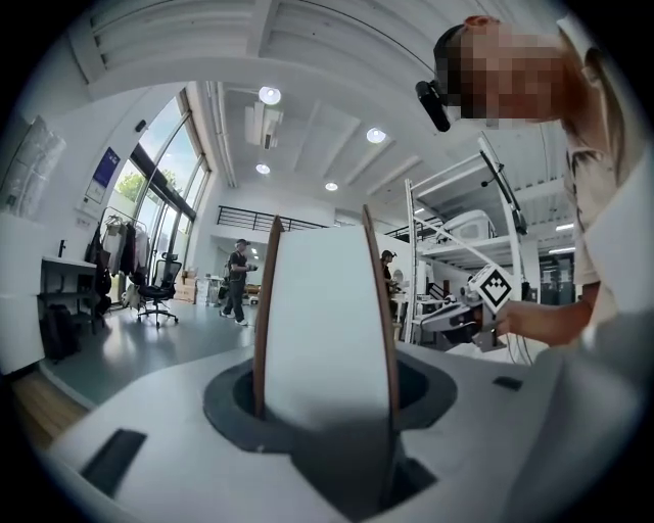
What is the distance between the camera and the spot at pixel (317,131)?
about 4375 millimetres
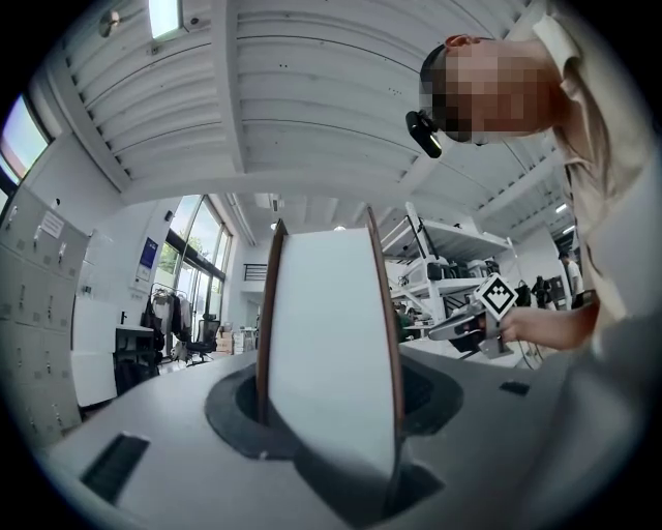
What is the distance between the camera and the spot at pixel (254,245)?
about 7373 millimetres
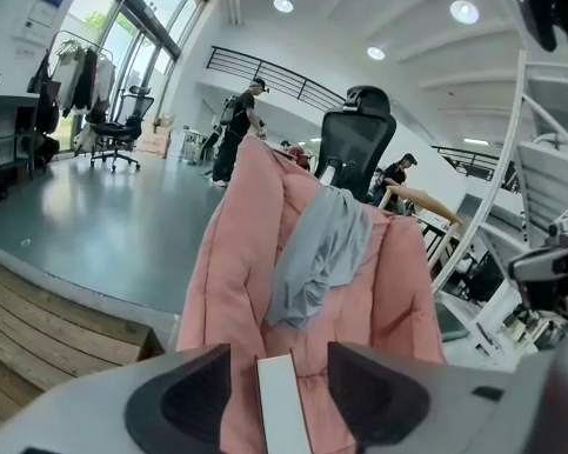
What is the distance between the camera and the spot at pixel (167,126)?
about 3352 millimetres
